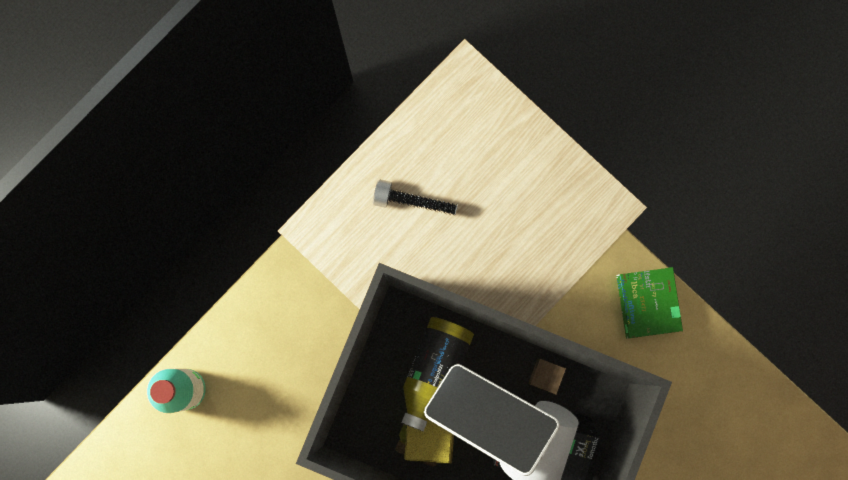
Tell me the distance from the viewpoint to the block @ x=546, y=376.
The block @ x=546, y=376 sits about 5.0 ft away.
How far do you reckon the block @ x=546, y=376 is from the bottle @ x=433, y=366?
Straight line: 0.6 ft.
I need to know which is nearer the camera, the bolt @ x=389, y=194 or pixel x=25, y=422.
The bolt @ x=389, y=194 is closest.
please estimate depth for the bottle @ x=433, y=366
It's roughly 4.7 ft from the lens.
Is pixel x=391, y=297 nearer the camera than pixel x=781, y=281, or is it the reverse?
That would be pixel x=391, y=297.
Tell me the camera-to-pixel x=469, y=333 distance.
Roughly 4.8 ft.
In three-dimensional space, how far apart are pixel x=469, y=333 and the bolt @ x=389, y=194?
The distance is about 0.8 ft.
